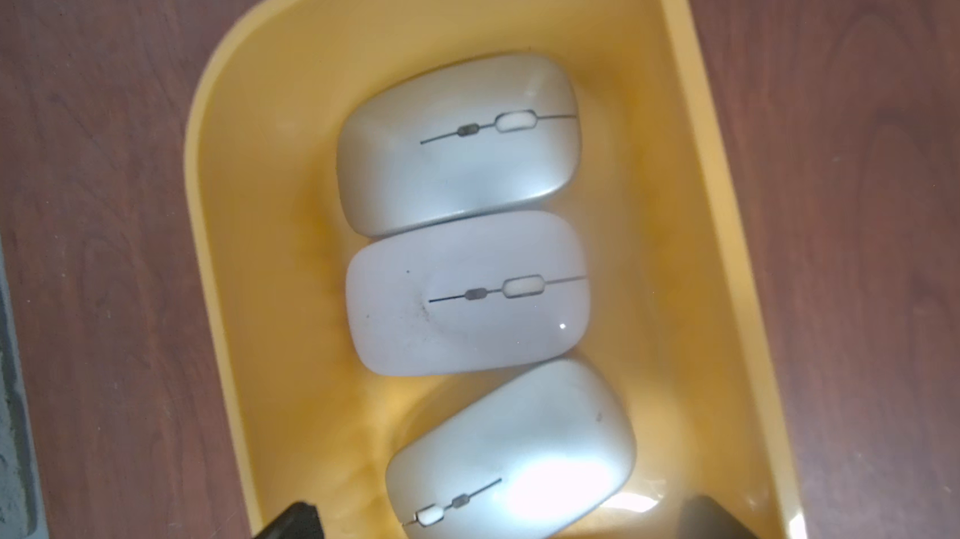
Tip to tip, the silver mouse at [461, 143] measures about 106 mm.
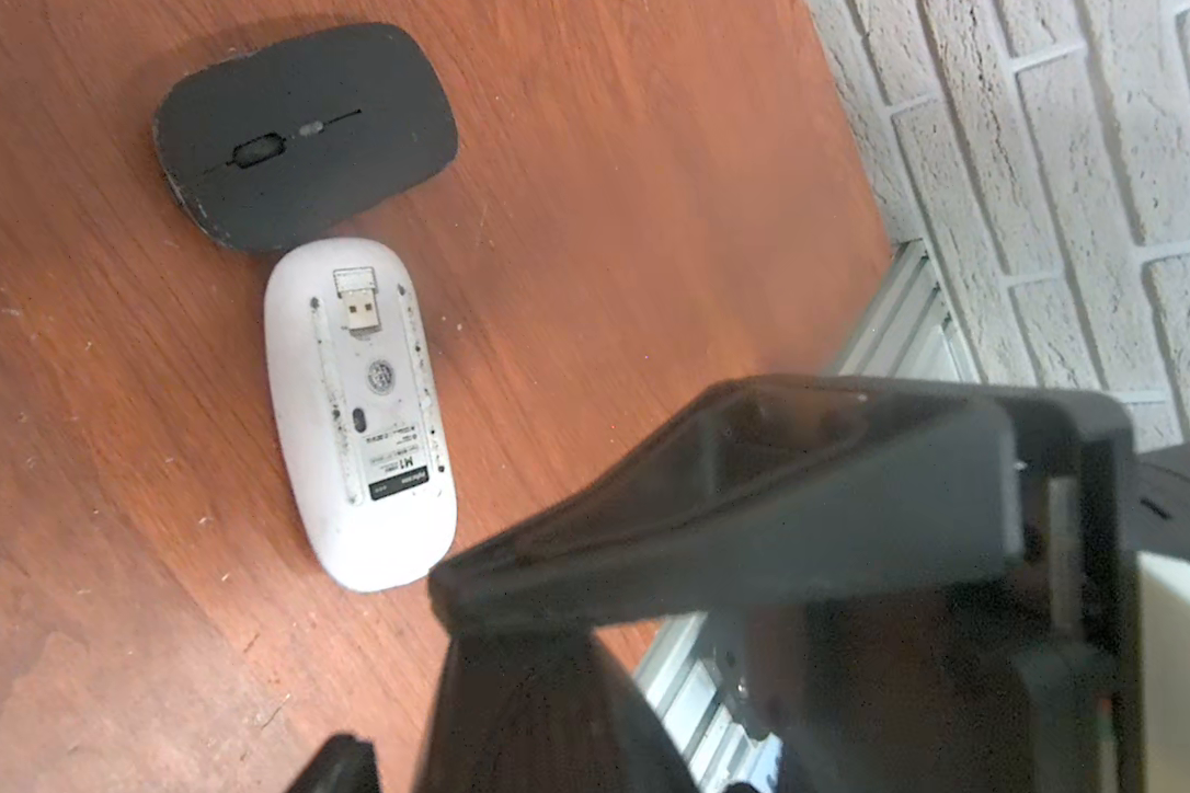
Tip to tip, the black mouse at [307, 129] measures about 106 mm.
